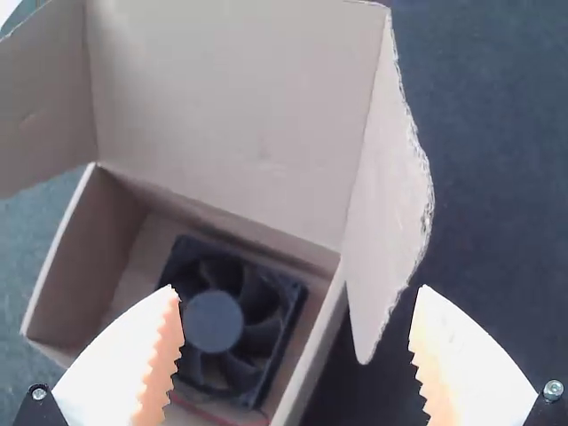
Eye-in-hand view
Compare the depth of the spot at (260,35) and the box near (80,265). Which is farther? The box near (80,265).
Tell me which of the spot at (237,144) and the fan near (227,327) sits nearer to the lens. The spot at (237,144).
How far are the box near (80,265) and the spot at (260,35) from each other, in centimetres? 19.9 cm.
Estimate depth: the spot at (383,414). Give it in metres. 0.301 m.
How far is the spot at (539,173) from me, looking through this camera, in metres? 0.336 m.
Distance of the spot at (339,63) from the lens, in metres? 0.191 m.
